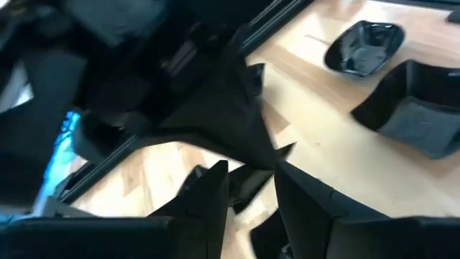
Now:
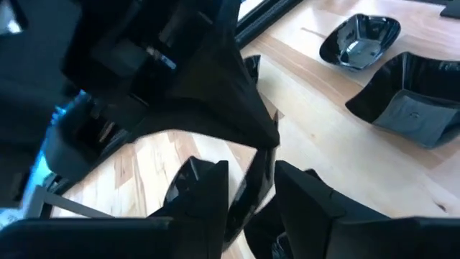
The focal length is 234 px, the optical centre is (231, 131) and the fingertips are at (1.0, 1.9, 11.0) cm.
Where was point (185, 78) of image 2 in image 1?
[187, 105]
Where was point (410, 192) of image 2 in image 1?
[418, 202]
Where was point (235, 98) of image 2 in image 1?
[235, 119]
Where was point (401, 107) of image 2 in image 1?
[406, 114]
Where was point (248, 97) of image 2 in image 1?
[248, 118]
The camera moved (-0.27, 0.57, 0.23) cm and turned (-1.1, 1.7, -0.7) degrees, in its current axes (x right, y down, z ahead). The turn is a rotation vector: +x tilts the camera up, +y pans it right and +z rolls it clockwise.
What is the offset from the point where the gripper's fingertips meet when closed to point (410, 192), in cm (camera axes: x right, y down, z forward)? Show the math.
Match in image 1: (418, 202)
Lens distortion: small
Without the rotation = (418, 202) rotated by (1.1, -1.7, 0.7) degrees = (405, 198)
Disparity in y = 198 − 192 = 6 px, too small to triangulate
Depth ≈ 19.2 cm
Right of the camera ≈ 14.9 cm
Down from the camera ≈ 5.1 cm
Offset = (right, down, depth) − fingertips = (14.9, 5.1, 19.2) − (1.0, 1.9, 11.0) = (13.9, 3.2, 8.2) cm
Would closing now pinch that exact spot? no
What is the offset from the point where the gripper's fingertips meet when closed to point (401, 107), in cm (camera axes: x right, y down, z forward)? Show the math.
Match in image 1: (406, 114)
Lens distortion: small
Without the rotation = (406, 114) rotated by (1.1, -1.7, 0.7) degrees = (396, 112)
Disparity in x = 396 − 401 = -5 px, too small to triangulate
Depth ≈ 23.4 cm
Right of the camera ≈ 17.3 cm
Down from the camera ≈ -2.4 cm
Offset = (right, down, depth) − fingertips = (17.3, -2.4, 23.4) − (1.0, 1.9, 11.0) = (16.3, -4.3, 12.4) cm
Would closing now pinch that exact spot? no
